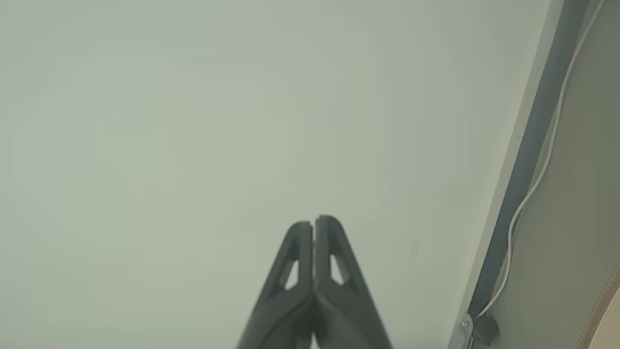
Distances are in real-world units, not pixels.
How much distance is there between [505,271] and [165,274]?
71.8 cm

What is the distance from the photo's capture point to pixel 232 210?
0.797 metres

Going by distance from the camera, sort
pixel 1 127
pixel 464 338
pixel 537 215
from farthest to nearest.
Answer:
pixel 464 338
pixel 537 215
pixel 1 127

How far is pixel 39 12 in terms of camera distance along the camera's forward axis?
24.07 inches

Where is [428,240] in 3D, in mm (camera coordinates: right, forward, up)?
(246, 884, -136)

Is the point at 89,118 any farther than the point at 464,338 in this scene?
No

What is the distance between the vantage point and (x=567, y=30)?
719mm

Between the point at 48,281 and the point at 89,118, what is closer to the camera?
the point at 89,118

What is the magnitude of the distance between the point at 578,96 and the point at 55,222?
3.071ft

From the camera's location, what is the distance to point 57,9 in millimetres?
613

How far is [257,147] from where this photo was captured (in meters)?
0.750

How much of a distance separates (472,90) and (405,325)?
547 mm

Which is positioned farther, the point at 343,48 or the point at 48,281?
the point at 48,281

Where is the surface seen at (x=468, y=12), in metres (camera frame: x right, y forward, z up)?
(0.257, 0.702, 0.263)

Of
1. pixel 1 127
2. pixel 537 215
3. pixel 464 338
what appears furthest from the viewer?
pixel 464 338

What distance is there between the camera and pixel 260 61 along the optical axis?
689 millimetres

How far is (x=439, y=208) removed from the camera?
2.803 feet

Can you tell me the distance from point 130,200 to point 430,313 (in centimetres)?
69.4

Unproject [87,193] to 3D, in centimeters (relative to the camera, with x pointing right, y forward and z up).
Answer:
(-39.2, 74.6, -3.3)

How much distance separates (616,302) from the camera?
438mm

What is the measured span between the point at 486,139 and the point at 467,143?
0.118 feet

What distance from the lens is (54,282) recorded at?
823 mm

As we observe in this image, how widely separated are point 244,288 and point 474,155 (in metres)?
0.530
